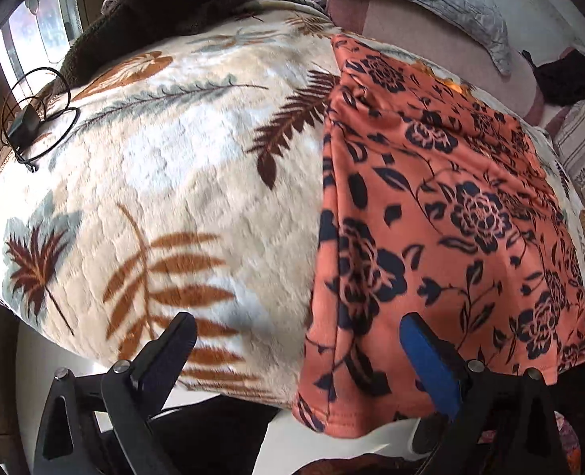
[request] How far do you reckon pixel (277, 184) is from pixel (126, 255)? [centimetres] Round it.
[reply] 11
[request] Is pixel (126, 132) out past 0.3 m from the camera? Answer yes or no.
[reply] no
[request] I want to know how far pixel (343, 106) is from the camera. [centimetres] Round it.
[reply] 21
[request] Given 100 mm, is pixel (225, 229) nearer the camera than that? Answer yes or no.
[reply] no
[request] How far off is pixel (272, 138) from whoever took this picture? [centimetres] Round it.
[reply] 19
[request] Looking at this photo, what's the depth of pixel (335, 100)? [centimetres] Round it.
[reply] 21
